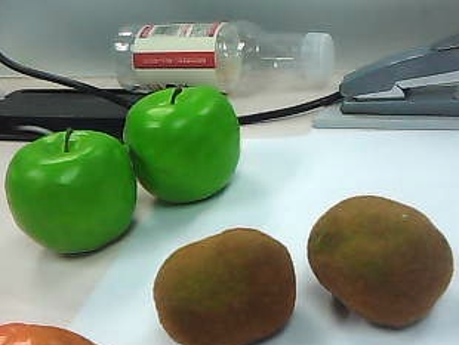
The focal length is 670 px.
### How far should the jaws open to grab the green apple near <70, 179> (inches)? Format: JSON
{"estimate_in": 3.1}

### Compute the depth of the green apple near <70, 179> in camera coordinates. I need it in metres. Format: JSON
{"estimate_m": 0.401}

